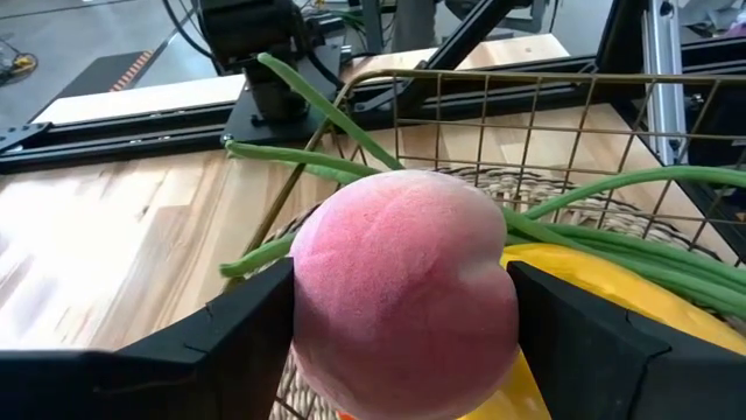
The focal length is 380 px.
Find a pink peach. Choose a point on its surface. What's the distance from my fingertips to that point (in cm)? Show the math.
Where the fingertips would meet: pixel (410, 279), depth ≈ 11.0 cm
Pink peach: pixel (401, 280), depth ≈ 8.3 cm
Ahead = object depth - fingertip depth = 8.3 - 11.0 = -2.7 cm
Right of the fingertips ≈ -0.4 cm
Down from the fingertips ≈ -0.4 cm
Straight-line distance = √(ahead² + right² + down²) = √((-2.7)² + (-0.4)² + (-0.4)²) = 2.8 cm
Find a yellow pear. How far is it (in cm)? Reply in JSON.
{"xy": [606, 274], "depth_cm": 20.8}
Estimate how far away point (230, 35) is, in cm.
34.6
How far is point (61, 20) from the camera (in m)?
3.827
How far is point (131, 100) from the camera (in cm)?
54.2
